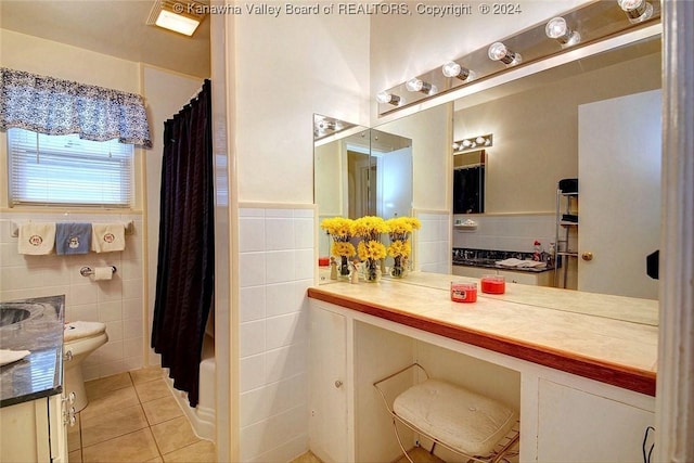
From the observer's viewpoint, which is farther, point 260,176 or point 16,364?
point 260,176

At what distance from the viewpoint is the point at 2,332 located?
106 cm

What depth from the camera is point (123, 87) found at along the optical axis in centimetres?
248

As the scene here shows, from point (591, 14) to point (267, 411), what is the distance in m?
2.00

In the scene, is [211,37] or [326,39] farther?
[326,39]

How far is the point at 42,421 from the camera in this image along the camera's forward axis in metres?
0.73

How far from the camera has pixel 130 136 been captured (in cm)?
245

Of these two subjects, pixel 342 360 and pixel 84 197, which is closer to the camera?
pixel 342 360

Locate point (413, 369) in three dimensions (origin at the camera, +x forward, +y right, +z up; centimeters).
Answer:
(165, 34, -70)

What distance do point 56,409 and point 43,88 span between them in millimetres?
2351

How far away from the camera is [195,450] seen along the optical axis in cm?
167

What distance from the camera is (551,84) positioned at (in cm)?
122

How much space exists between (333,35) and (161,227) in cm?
183

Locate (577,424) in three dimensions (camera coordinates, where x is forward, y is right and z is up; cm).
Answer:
(76, 54, -45)

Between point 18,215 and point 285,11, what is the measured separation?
7.20 feet

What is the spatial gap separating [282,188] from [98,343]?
1631 millimetres

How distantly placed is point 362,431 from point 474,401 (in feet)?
1.65

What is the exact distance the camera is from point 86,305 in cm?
238

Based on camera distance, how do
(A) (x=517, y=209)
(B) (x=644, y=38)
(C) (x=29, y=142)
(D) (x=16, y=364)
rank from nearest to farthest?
(D) (x=16, y=364), (B) (x=644, y=38), (A) (x=517, y=209), (C) (x=29, y=142)

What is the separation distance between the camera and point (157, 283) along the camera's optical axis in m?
2.37

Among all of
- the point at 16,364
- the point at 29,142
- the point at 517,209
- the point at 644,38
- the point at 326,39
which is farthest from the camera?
the point at 29,142

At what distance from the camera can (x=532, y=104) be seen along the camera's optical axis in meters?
1.28

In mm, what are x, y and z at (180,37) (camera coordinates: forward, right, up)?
(2254, -1161, 1354)
